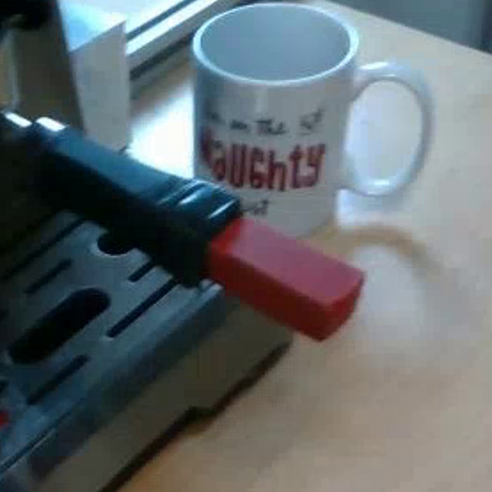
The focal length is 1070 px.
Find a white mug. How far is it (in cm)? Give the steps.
Location: (292, 146)
Endpoints: (313, 7), (313, 230)
Size in pixels = 230 − 7 = 223 px
Actual size ≈ 11.3 cm
Depth = focal length × actual size / size in pixels = 1070 × 11.3 / 223 = 54.2 cm
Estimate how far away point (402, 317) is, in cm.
53.4
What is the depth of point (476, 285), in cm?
54.8
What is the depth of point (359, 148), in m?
0.638
